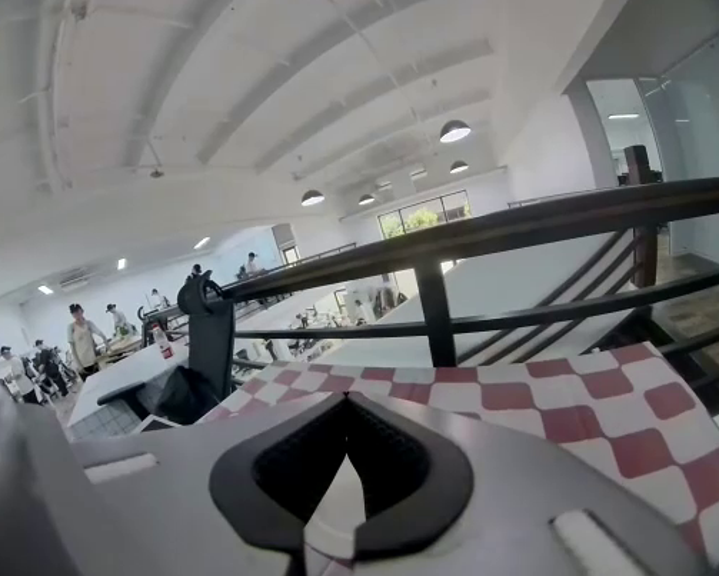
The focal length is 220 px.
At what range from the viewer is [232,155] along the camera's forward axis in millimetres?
3274

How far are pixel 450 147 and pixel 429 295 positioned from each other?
5.492 m

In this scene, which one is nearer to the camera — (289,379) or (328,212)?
(289,379)

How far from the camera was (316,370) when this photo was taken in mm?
578

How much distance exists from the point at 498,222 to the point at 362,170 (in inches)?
216.08

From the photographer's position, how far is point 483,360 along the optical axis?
175.1 centimetres

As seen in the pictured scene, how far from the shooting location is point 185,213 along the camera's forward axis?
3079 millimetres

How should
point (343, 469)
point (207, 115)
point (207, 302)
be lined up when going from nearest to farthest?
point (343, 469) → point (207, 302) → point (207, 115)

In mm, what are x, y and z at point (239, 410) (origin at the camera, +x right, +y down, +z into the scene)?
(-305, 319, 467)

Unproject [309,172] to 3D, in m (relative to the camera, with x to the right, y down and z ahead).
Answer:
(-1.148, -2.702, 4.570)

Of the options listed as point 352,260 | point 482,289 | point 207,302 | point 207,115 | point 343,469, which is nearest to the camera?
point 343,469

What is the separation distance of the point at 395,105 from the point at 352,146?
1274 mm

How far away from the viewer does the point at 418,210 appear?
5309 mm

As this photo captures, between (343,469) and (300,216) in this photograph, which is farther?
(300,216)

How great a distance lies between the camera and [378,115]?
3473 mm

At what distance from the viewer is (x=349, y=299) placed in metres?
5.785

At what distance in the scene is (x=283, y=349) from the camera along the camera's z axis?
180.28 inches

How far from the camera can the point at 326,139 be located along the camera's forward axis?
12.477 ft

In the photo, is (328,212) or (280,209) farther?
(328,212)

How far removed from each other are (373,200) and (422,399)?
5.759 metres

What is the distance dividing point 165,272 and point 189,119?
10.917 ft

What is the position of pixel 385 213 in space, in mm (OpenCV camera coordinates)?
(707, -2009, 5638)

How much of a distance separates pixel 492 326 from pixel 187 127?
4.258m
